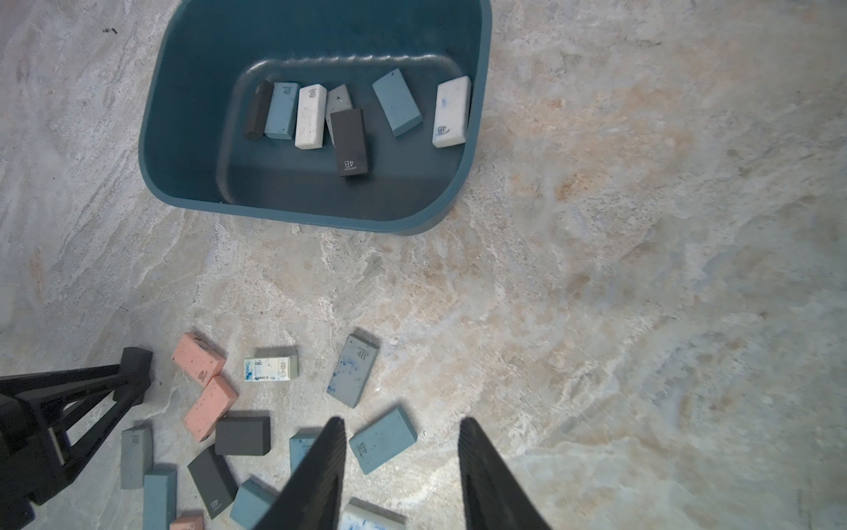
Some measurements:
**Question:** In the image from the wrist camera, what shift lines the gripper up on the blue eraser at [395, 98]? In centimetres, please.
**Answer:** 1.0 cm left and 9.3 cm up.

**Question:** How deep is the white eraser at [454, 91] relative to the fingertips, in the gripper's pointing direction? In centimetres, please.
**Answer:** Something like 18.9 cm.

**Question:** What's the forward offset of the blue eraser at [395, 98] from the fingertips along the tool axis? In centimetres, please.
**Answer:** Estimated 20.2 cm.

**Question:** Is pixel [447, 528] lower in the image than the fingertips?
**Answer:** Yes.

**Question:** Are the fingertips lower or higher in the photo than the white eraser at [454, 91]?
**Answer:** In the photo, the fingertips appear lower than the white eraser at [454, 91].

